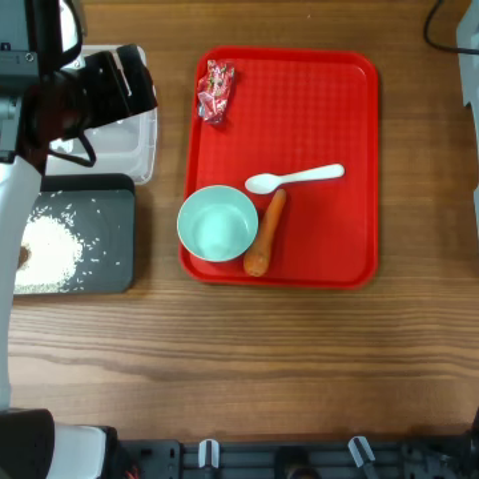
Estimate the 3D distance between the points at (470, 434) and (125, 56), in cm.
57.0
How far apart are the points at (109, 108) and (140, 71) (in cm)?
4.9
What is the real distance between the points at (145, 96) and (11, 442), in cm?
35.6
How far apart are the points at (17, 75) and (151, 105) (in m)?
0.16
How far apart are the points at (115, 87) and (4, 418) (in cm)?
33.7
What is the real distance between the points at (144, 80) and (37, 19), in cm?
14.0
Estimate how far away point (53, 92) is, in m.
0.48
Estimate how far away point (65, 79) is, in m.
0.55
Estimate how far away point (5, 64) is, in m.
0.48
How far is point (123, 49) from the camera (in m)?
0.61
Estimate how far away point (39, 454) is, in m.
0.46
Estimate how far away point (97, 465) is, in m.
0.66
